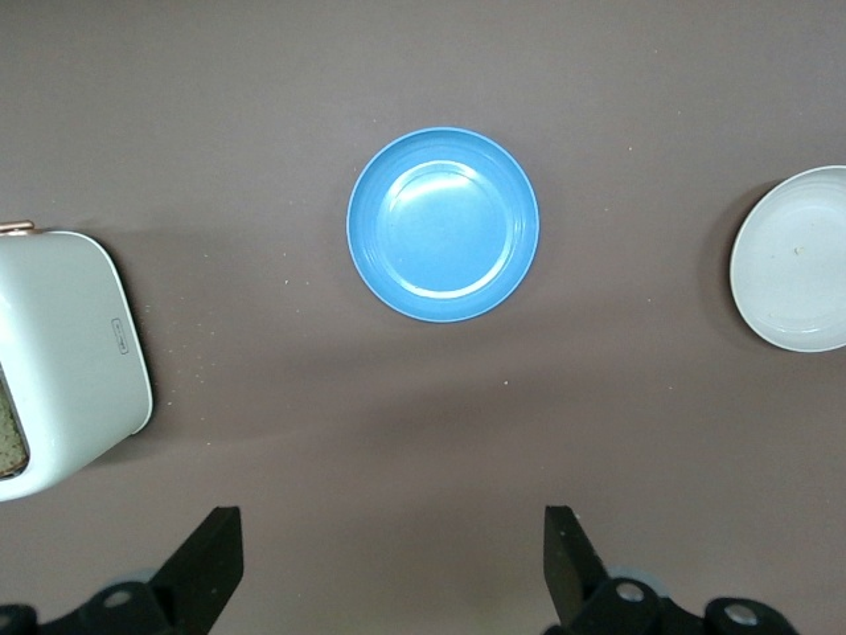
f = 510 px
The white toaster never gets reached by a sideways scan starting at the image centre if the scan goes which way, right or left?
right
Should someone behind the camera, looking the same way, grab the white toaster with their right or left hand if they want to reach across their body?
right
